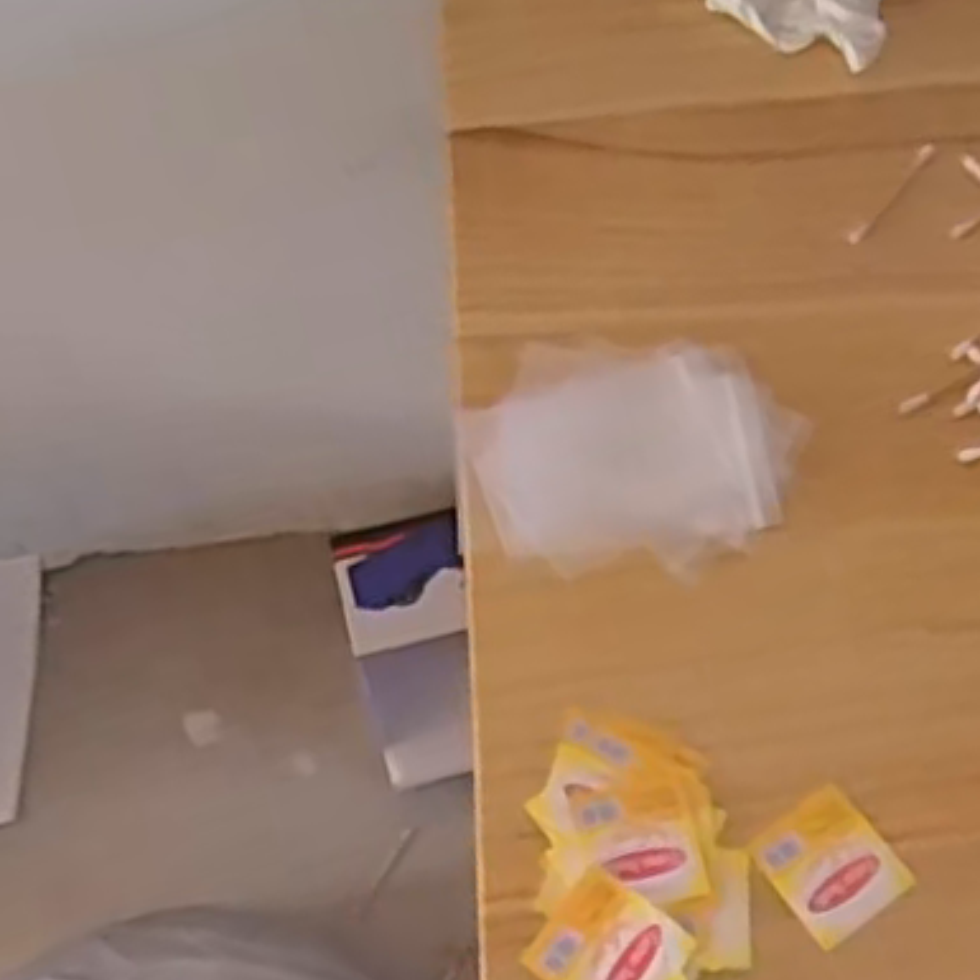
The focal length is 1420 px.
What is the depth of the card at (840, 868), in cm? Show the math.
Endpoints: (787, 813), (872, 920)
True size ~ 4.7 cm
Size in the image = sqrt((872 - 787)**2 + (920 - 813)**2) = 137 px
Distance = focal length * true size / size in the image = 1420 * 4.7 / 137 = 48.7 cm
